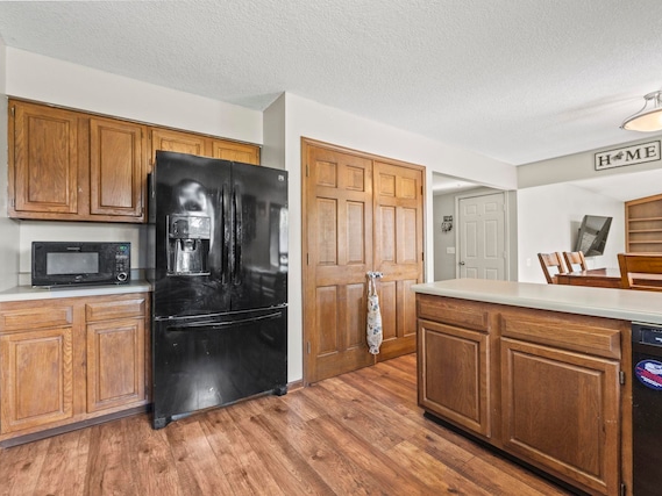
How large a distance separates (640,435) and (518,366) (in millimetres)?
478

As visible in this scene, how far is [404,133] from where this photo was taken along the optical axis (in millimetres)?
3586

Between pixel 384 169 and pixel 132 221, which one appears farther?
pixel 384 169

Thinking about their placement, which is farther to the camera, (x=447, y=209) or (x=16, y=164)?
(x=447, y=209)

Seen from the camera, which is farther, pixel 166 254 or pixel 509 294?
pixel 166 254

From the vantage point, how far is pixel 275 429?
2.06 metres

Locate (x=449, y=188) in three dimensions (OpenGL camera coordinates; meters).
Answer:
(2.18, 1.08, -5.65)

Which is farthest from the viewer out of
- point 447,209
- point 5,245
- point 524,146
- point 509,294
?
point 447,209

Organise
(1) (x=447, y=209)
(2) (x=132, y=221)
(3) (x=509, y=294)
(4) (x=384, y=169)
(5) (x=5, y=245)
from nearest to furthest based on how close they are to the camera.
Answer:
1. (3) (x=509, y=294)
2. (5) (x=5, y=245)
3. (2) (x=132, y=221)
4. (4) (x=384, y=169)
5. (1) (x=447, y=209)

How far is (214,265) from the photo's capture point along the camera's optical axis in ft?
7.32

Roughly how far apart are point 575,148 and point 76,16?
5.37 meters

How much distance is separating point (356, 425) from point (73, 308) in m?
2.01

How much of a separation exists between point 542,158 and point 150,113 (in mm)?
5162

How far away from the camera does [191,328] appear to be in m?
2.15

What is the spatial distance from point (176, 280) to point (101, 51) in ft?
5.44

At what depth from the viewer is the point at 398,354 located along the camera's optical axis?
3.42 metres

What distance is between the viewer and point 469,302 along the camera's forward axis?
71.7 inches

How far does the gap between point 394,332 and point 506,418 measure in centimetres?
175

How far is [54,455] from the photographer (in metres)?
1.81

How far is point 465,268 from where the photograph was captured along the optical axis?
5.72 meters

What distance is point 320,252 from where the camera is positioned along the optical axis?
9.49 feet

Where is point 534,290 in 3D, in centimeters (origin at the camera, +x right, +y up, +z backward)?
(118, -25, -177)

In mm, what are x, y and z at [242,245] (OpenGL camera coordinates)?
(-662, 17, -2331)
